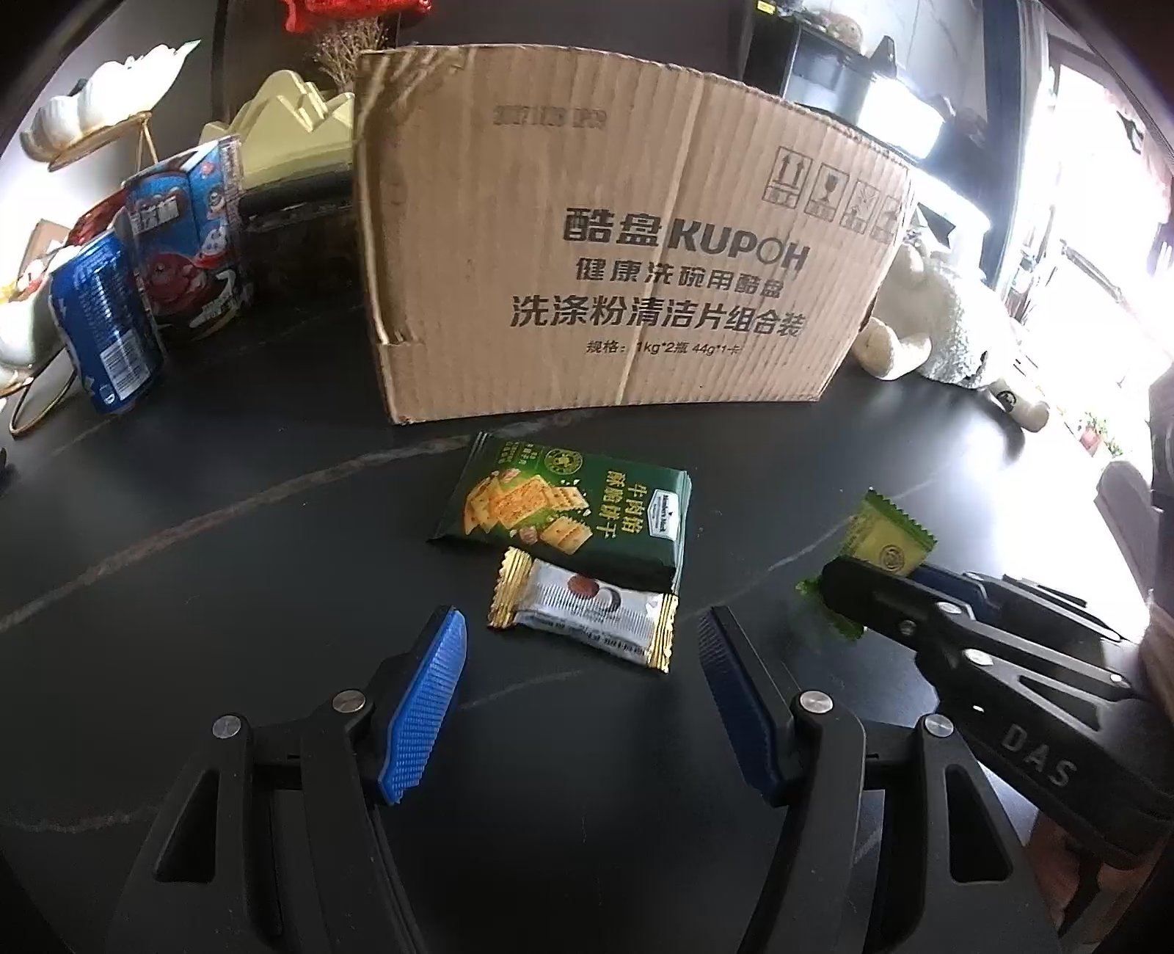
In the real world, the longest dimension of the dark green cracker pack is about 0.08 m.
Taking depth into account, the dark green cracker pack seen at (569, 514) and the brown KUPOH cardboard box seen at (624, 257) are 0.09 m apart.
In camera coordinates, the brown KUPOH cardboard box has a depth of 0.14 m.
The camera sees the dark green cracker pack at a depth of 0.15 m.
